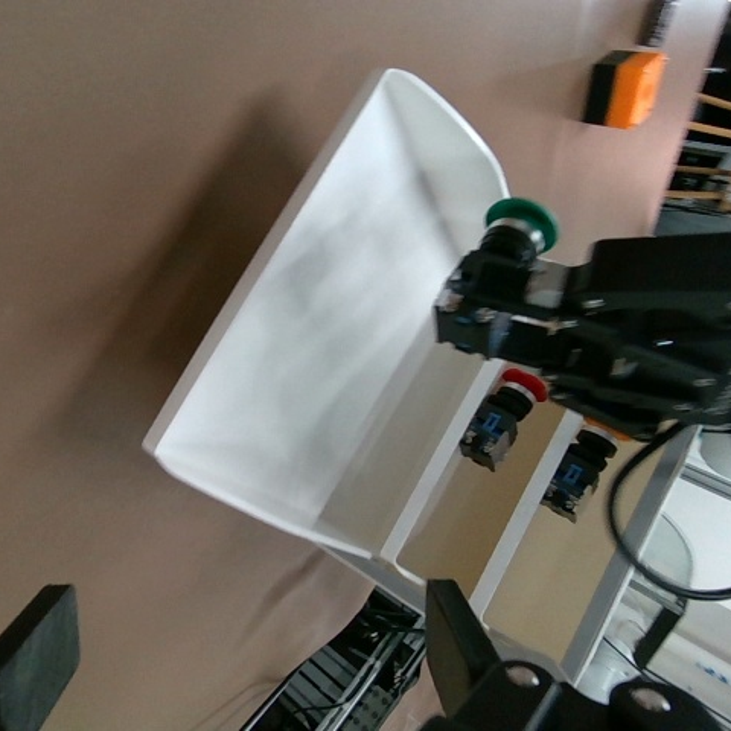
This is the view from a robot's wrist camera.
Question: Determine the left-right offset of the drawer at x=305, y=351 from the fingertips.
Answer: 18 mm to the right

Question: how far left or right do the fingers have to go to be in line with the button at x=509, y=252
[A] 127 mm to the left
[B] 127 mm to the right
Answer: B

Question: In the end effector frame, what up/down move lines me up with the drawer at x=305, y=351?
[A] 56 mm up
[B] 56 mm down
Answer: A

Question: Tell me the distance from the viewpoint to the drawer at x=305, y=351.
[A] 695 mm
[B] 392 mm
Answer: B

